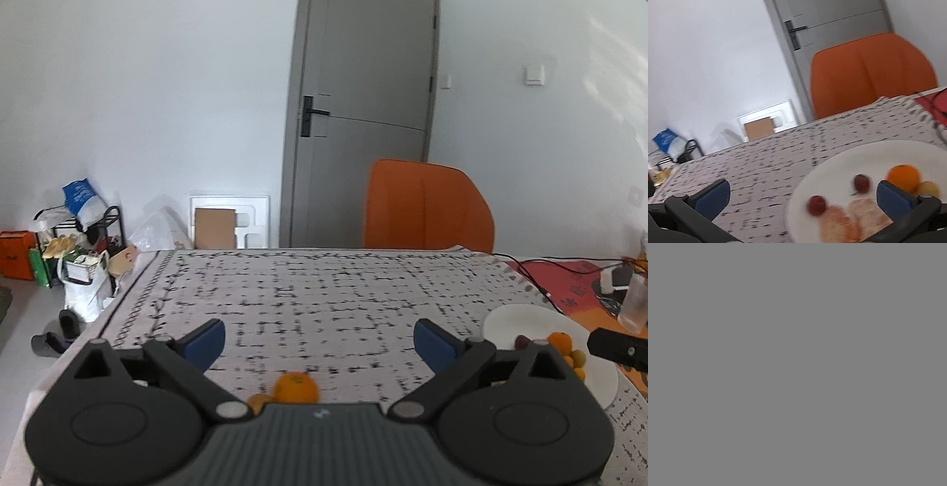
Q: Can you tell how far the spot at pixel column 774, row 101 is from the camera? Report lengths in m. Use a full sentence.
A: The distance from the camera to the spot at pixel column 774, row 101 is 1.82 meters.
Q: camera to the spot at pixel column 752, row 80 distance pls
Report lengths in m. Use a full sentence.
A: The spot at pixel column 752, row 80 lies at roughly 1.77 meters from the camera.
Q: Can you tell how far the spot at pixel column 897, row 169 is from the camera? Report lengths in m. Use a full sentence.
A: The distance between the lens and the spot at pixel column 897, row 169 is 0.24 meters.
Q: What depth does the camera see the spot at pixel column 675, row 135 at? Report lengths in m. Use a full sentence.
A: The distance from the camera to the spot at pixel column 675, row 135 is 1.91 meters.
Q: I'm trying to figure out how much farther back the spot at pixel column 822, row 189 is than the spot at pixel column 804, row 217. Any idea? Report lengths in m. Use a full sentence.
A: The spot at pixel column 822, row 189 is more remote from the camera than the spot at pixel column 804, row 217 by 0.04 meters.
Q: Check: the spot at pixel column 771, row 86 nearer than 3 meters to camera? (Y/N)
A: Y
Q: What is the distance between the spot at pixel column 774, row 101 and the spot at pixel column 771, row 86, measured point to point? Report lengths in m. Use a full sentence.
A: Going straight from the spot at pixel column 774, row 101 to the spot at pixel column 771, row 86 covers 0.12 meters.
